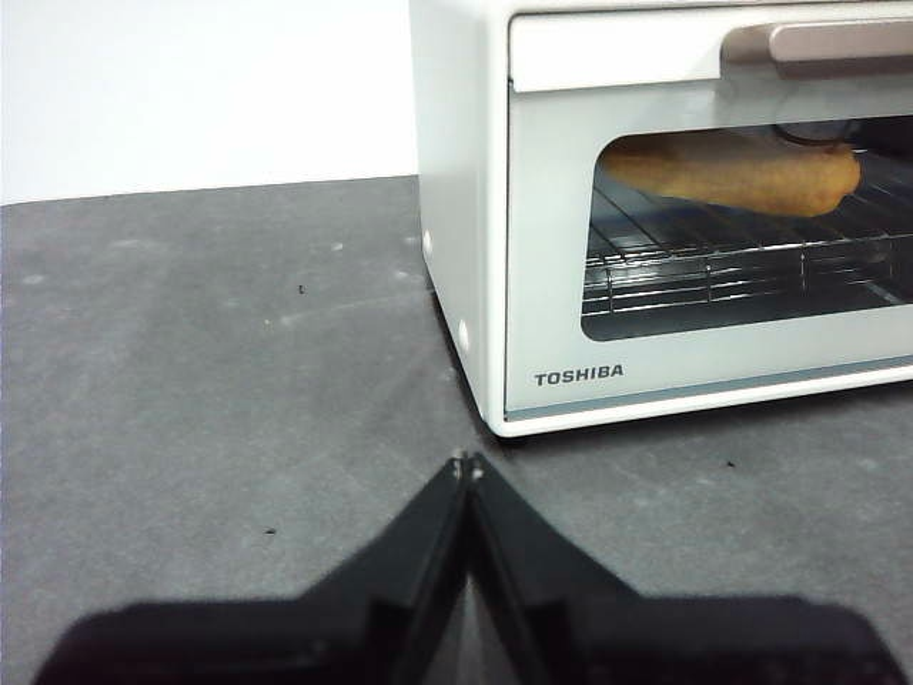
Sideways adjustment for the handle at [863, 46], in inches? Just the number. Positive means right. 4.8
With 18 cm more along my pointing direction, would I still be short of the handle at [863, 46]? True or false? False.
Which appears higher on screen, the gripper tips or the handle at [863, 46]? The handle at [863, 46].
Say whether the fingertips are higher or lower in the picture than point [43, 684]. Higher.
